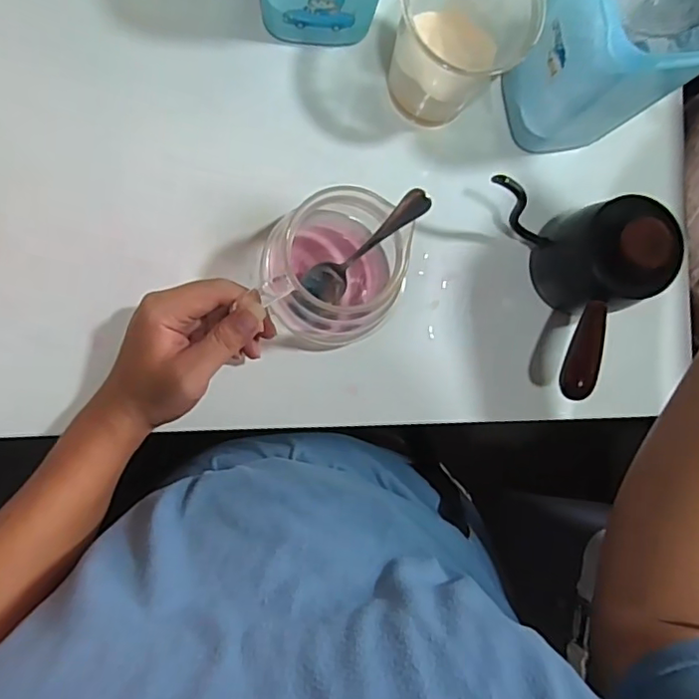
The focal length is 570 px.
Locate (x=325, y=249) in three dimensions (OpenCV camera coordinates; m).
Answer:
(-0.019, -0.076, 0.440)

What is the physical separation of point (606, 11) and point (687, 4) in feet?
0.236

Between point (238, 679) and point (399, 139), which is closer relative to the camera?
point (238, 679)

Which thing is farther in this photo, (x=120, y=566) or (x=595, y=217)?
(x=595, y=217)

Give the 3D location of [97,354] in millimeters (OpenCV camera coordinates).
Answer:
(-185, 5, 418)

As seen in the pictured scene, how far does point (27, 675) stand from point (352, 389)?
0.283 m

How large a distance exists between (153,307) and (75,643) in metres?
0.200

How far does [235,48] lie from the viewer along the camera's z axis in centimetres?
45.2

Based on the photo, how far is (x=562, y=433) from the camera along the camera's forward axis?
127.0 cm

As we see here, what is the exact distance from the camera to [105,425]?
0.362 metres

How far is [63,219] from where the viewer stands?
0.435 meters

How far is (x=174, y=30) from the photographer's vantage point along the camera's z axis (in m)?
0.449

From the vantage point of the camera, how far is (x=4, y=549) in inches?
12.80

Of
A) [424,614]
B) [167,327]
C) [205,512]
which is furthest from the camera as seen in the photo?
[167,327]

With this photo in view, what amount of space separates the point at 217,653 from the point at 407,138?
37.8cm

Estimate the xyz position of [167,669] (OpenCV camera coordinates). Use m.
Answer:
(-0.067, 0.118, 0.206)

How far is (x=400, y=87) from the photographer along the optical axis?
0.455m

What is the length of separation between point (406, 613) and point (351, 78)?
0.385 m

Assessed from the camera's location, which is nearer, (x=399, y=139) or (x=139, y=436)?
(x=139, y=436)

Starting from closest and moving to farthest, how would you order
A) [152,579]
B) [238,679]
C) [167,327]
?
[238,679] < [152,579] < [167,327]

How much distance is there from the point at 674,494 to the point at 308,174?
32.9 cm

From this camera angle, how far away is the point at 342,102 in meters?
0.449

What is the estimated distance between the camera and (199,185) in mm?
448
